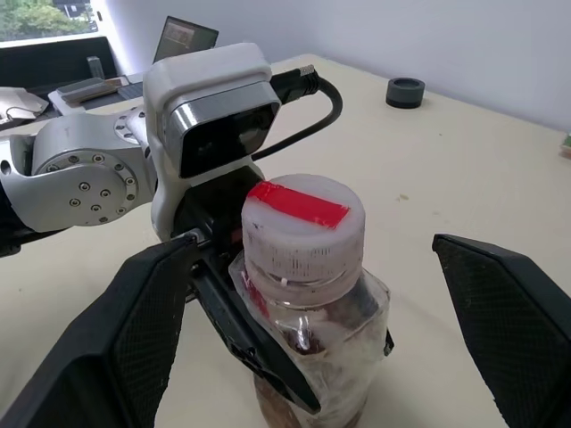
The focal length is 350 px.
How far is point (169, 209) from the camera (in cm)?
18.3
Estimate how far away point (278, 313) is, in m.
0.128
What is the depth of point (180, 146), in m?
0.133
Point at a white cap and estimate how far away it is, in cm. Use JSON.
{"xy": [294, 254], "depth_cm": 11.2}
